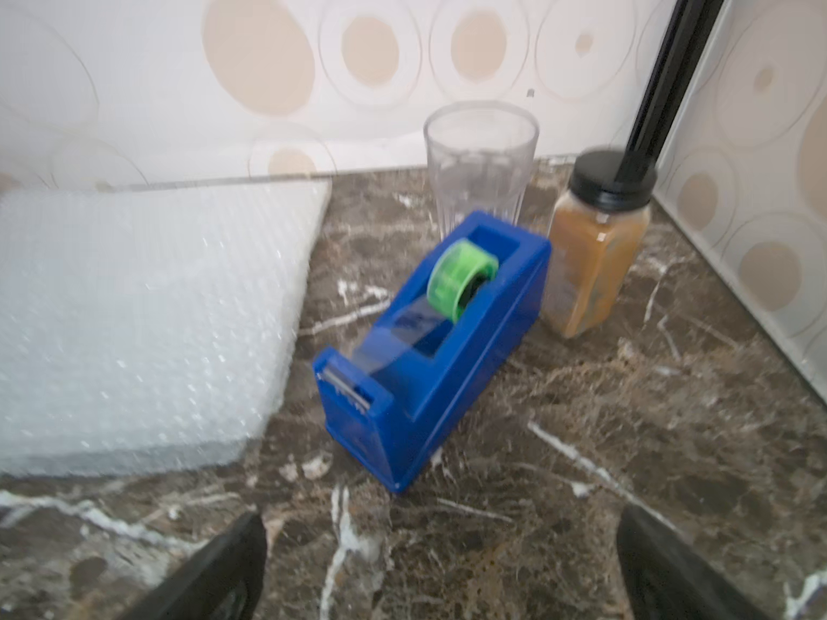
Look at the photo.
Picture a shutter sliding down over the image from the top. Which gets covered first: the bottle near (x=602, y=212) or the blue tape dispenser near (x=473, y=331)?
the bottle
A crop window is centered on the bottle near (x=602, y=212). To re-center it on the blue tape dispenser near (x=473, y=331), which way should it slide, right or left?
left
Which way should the bottle near (x=602, y=212) be pushed to move it toward the nearest side edge of the photo, left or right?
right
